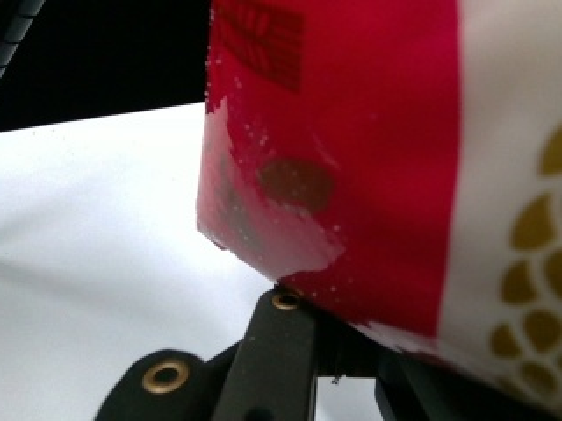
In this image, which is closer: the spot at (109, 256) or the spot at (30, 349)?
spot at (30, 349)
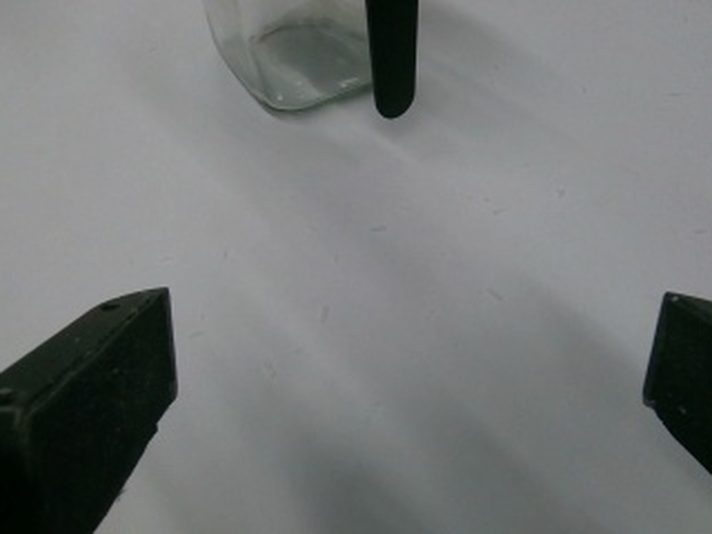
In this image, which is closer: the spot at (190, 72) or the spot at (497, 448)?
spot at (497, 448)
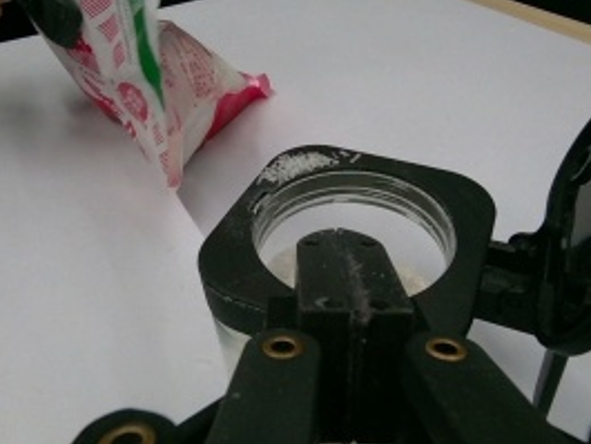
In this image, which is closer: the spot at (476, 161) or the spot at (384, 293)?
spot at (384, 293)
